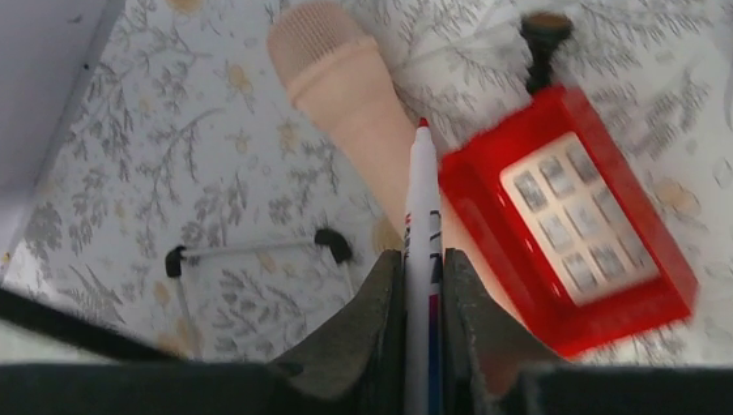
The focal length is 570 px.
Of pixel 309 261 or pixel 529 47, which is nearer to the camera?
pixel 529 47

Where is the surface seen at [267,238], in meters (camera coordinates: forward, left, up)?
(0.363, 0.061, -0.019)

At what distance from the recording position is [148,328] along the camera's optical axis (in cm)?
47.7

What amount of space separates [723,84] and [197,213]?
1.051 feet

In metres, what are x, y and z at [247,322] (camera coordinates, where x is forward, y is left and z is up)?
(0.402, 0.080, -0.079)

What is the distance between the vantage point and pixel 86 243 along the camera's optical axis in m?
0.49

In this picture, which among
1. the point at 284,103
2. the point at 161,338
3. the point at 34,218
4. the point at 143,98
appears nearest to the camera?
the point at 284,103

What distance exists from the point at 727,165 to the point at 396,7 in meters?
0.16

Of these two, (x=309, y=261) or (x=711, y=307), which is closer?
(x=711, y=307)

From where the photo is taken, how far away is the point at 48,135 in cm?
47.1

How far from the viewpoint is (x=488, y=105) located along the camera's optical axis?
0.824 ft

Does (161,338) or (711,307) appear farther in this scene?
(161,338)

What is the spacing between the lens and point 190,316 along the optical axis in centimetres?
43.9

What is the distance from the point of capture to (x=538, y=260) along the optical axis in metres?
0.26

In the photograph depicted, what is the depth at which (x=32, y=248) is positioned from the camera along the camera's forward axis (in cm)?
54.9

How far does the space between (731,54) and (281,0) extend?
0.21 metres

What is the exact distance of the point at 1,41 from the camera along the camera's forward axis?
368 mm

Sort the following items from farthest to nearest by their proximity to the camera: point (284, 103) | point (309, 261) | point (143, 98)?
1. point (143, 98)
2. point (309, 261)
3. point (284, 103)

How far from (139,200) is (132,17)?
0.426 feet

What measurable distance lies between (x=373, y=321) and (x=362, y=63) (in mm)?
171

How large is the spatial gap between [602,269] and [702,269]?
0.132 feet

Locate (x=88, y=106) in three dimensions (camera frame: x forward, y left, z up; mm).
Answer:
(428, 200, 74)

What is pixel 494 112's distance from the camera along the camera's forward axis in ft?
0.82
